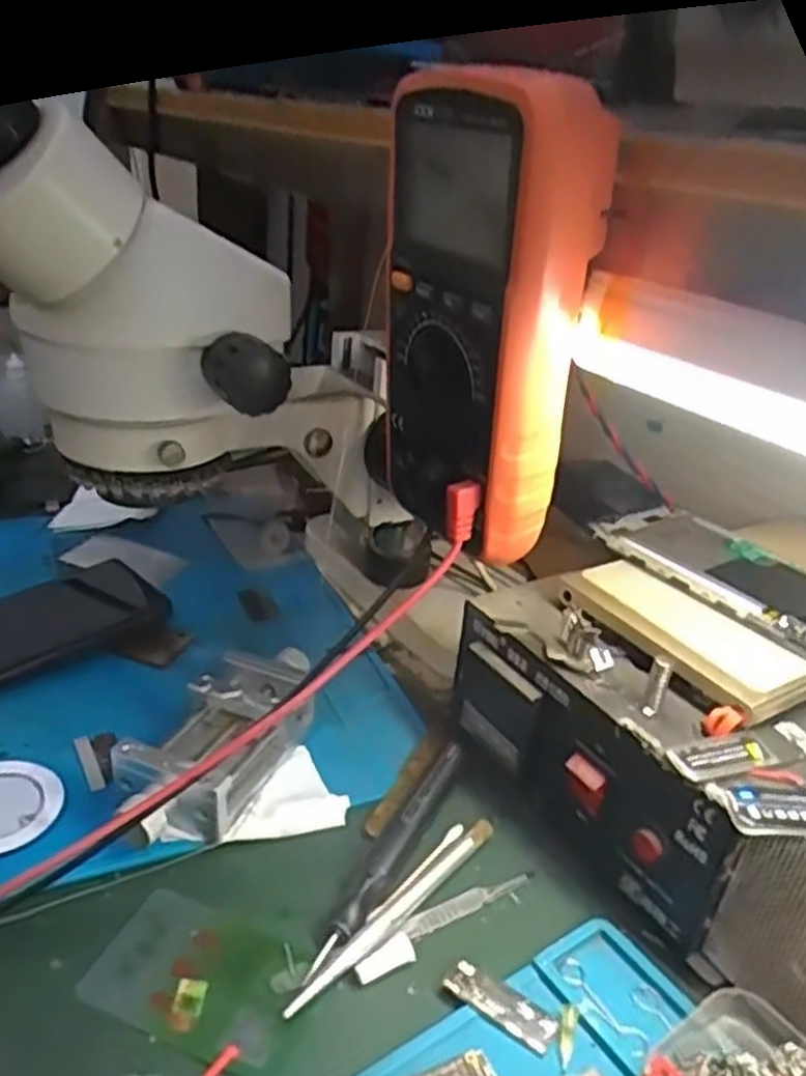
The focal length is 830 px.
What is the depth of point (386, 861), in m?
0.359
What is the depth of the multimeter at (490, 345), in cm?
32.4
